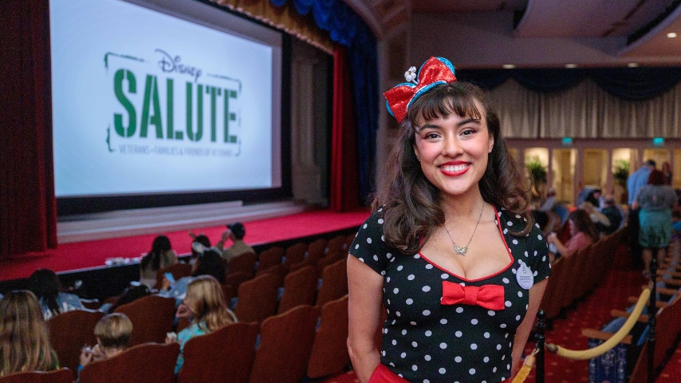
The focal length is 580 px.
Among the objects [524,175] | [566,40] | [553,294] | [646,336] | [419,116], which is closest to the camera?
[419,116]

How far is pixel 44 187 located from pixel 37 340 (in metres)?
4.04

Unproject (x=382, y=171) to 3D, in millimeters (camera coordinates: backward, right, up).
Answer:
(-1502, 109, 53)

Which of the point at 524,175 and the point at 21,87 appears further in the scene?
the point at 21,87

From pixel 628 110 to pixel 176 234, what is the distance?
10750 mm

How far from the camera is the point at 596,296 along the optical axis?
6.19 m

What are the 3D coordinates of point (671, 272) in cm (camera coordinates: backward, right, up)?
(-458, 261, -64)

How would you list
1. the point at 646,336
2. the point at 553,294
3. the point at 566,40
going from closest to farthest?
the point at 646,336, the point at 553,294, the point at 566,40

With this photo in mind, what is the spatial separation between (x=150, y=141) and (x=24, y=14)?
2328 mm

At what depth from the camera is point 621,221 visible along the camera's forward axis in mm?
7992

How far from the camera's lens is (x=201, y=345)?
8.02ft

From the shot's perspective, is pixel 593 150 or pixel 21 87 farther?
pixel 593 150

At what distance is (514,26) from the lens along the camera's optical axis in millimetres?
12281

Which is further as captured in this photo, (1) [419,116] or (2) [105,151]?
(2) [105,151]

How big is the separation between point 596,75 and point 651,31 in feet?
10.2

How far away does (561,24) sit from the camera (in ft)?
35.8

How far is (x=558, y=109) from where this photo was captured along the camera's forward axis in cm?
1359

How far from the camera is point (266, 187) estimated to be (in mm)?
10125

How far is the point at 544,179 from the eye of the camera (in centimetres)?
1400

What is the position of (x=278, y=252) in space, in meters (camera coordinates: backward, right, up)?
(-5.81, -0.62, -0.61)

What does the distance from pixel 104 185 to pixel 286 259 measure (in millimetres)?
2754

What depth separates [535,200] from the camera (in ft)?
30.3

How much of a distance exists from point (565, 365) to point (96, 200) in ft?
18.1
